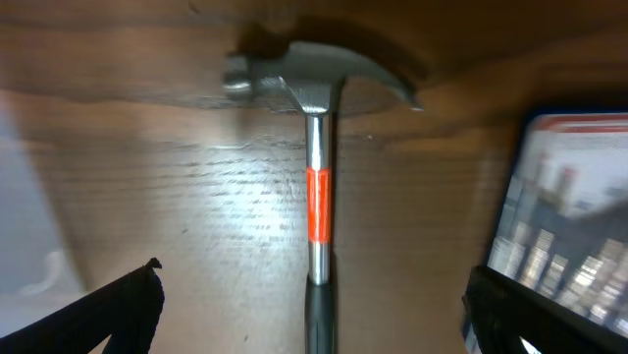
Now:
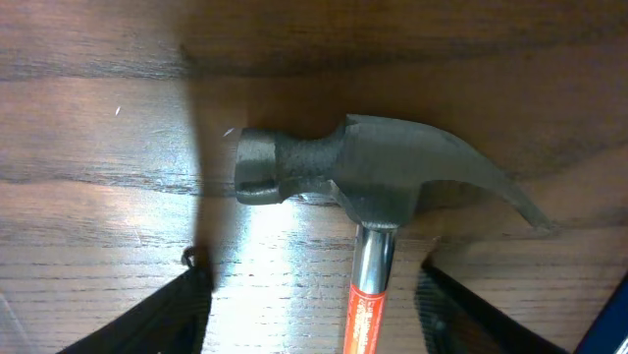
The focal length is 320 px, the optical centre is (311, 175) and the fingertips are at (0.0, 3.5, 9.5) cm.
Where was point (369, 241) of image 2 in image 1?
[311, 126]
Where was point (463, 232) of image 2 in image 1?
[384, 132]
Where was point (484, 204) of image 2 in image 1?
[394, 108]
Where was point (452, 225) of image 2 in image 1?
[376, 127]
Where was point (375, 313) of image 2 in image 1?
[322, 186]
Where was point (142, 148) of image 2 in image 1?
[167, 75]
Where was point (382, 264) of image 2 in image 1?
[323, 145]
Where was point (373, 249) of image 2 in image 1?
[315, 132]
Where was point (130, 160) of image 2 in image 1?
[160, 84]
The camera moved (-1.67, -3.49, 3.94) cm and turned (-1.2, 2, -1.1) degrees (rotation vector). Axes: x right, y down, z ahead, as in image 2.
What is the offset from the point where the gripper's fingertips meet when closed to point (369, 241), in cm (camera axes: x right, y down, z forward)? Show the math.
In image 1: (311, 126)
Lens distortion: small
Without the rotation = (311, 126) rotated by (1.2, -2, 1.1) degrees = (301, 119)
Shift in y = 119 - 241 = -122 px
Pixels from centre = 119 - 175 = -56 px
Depth = (focal length * move down - pixels from centre * move ahead) / shift = (320 * (-3.49) - (-56) * 3.94) / (-122) = (-1116.8 - (-220.64)) / (-122) = -896.16 / (-122) = 7.3 cm
Right of the camera = (x - centre x) * depth / focal length = (369 - 311) * 7.3 / 320 = 1.3 cm
Down from the camera = (y - centre y) * depth / focal length = (241 - 175) * 7.3 / 320 = 1.5 cm
Offset = (right, down, depth) - fingertips = (1.3, 1.5, 7.3) - (0.0, 3.5, 9.5) = (1.3, -2.0, -2.2) cm
Is that point where the fingertips would close? no
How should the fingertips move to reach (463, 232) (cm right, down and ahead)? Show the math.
In image 1: (384, 132)
Lens distortion: small
Without the rotation = (384, 132) rotated by (1.2, -2, 1.1) degrees = (373, 127)
Shift in y = 127 - 232 = -105 px
Pixels from centre = 127 - 175 = -48 px
Depth = (focal length * move down - pixels from centre * move ahead) / shift = (320 * (-3.49) - (-48) * 3.94) / (-105) = (-1116.8 - (-189.12)) / (-105) = -927.68 / (-105) = 8.8 cm
Right of the camera = (x - centre x) * depth / focal length = (463 - 311) * 8.8 / 320 = 4.2 cm
Down from the camera = (y - centre y) * depth / focal length = (232 - 175) * 8.8 / 320 = 1.6 cm
Offset = (right, down, depth) - fingertips = (4.2, 1.6, 8.8) - (0.0, 3.5, 9.5) = (4.2, -1.9, -0.7) cm
Is that point where the fingertips would close? no
